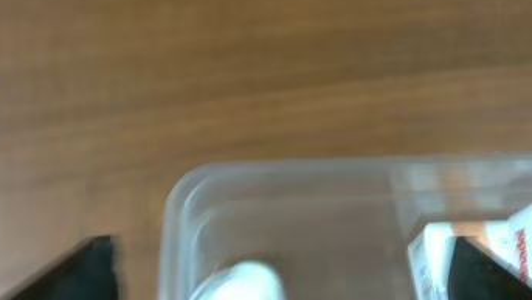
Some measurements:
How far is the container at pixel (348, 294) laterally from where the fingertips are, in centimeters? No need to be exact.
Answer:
For the container at pixel (348, 294): 4 centimeters to the right.
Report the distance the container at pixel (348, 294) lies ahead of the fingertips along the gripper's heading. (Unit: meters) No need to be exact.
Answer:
Something like 0.13 meters.
